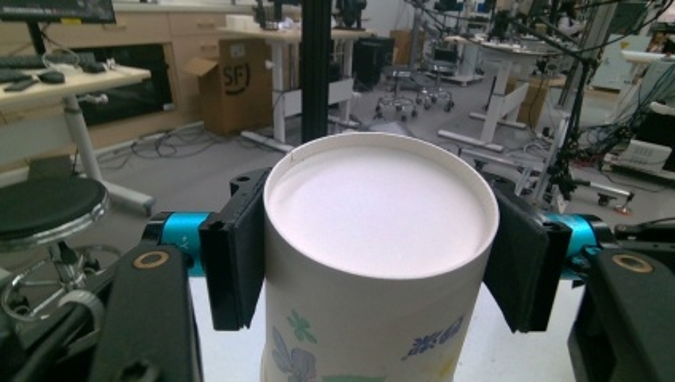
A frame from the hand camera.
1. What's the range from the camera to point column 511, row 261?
Roughly 0.08 m.
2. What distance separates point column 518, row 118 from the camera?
Roughly 3.06 m.
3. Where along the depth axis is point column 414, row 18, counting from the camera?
Roughly 4.12 m.
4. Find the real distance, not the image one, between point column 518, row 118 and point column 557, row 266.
Roughly 3.43 m.
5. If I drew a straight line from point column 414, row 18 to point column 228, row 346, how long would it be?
Roughly 4.51 m.
